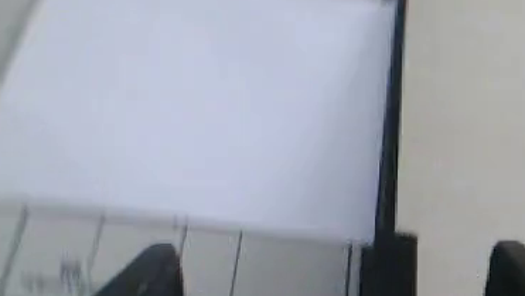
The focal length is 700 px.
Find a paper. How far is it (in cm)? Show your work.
Location: (214, 102)
Endpoints: (7, 72), (383, 121)
Span in the image = sqrt((383 - 7)**2 + (121 - 72)**2) = 379 px
True span ~ 15.8 cm
Distance = focal length * true span / span in the image = 700 * 15.8 / 379 = 29.2 cm
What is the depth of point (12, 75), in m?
0.292
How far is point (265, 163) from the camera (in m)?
0.273
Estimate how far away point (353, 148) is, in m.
0.277
